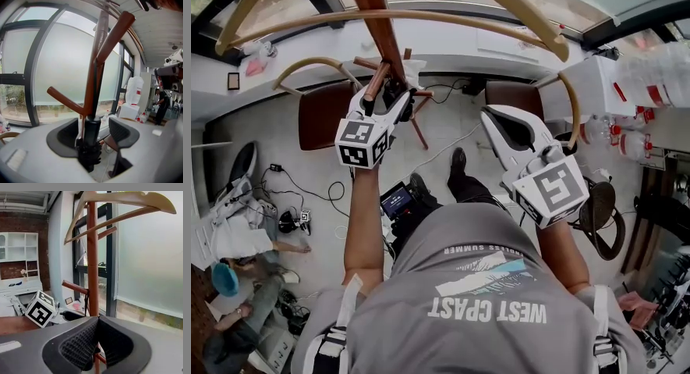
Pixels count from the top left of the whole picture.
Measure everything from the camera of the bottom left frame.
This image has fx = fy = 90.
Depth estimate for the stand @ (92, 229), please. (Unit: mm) about 188 millimetres
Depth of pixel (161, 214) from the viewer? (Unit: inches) about 20.1 inches
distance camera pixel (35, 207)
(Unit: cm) about 154.6 centimetres
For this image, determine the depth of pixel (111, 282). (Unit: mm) about 1020 millimetres
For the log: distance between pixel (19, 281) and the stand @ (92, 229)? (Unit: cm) about 231.7 centimetres
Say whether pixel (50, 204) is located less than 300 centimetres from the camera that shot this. yes
